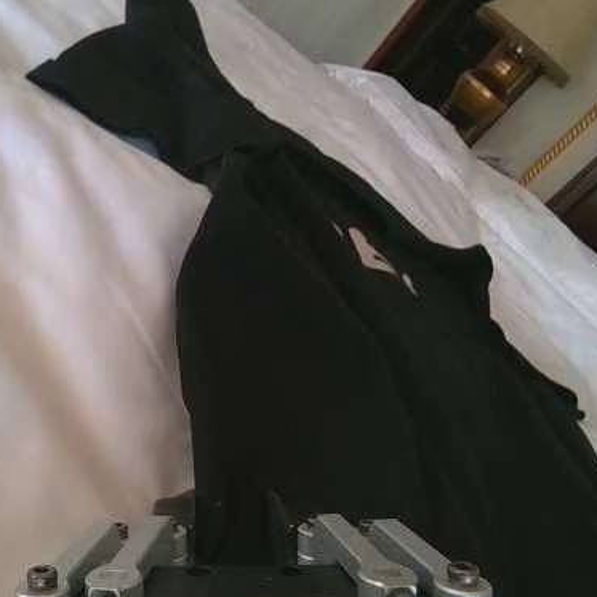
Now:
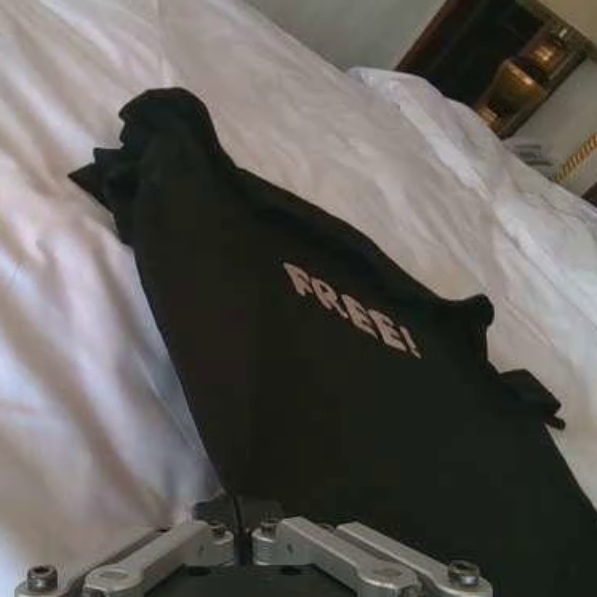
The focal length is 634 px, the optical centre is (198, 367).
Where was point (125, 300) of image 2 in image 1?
[98, 214]
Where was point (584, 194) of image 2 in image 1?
[546, 204]
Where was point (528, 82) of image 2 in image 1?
[487, 95]
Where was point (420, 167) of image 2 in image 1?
[402, 153]
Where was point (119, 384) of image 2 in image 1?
[90, 325]
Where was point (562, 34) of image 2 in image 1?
[519, 49]
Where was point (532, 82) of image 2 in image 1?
[490, 95]
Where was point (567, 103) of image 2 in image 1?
[523, 118]
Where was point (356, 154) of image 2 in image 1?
[341, 129]
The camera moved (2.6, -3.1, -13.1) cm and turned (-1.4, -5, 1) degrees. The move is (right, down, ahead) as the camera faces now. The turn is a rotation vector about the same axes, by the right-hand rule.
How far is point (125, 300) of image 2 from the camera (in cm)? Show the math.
Same point in image 1: (98, 214)
Lens distortion: small
With the camera's turn undone = (98, 214) rotated by (1.4, 5, -1) degrees = (151, 200)
Disparity in y = 200 - 300 = -100 px
Pixels from centre = 200 - 367 = -167 px
Depth = (focal length * move down - pixels from centre * move ahead) / disparity = (634 * (-3.1) - (-167) * (-13.1)) / (-100) = (-1965.4 - 2187.7) / (-100) = -4153.1 / (-100) = 41.5 cm
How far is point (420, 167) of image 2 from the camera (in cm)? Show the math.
Same point in image 1: (402, 153)
Lens distortion: small
With the camera's turn undone = (402, 153) rotated by (1.4, 5, -1) degrees = (463, 124)
Disparity in x = 463 - 420 = 43 px
Pixels from centre = 463 - 198 = 265 px
Depth = (focal length * move right - pixels from centre * move ahead) / disparity = (634 * 2.6 - 265 * (-13.1)) / 43 = (1648.4 - (-3471.5)) / 43 = 5119.9 / 43 = 119.1 cm
